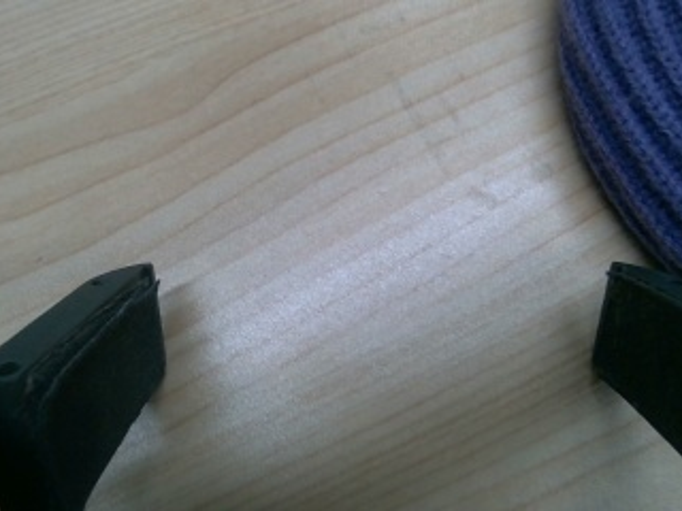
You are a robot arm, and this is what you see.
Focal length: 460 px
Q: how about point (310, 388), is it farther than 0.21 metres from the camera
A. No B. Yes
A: A.
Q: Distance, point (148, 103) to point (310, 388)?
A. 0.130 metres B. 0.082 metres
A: B.
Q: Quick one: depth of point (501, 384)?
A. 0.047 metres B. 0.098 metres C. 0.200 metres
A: B.
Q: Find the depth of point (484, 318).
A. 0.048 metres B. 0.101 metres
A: B.
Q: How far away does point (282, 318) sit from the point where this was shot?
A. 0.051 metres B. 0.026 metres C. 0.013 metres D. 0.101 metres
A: D.
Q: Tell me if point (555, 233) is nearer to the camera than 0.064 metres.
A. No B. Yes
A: A.
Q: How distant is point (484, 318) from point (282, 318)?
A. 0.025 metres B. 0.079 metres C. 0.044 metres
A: C.
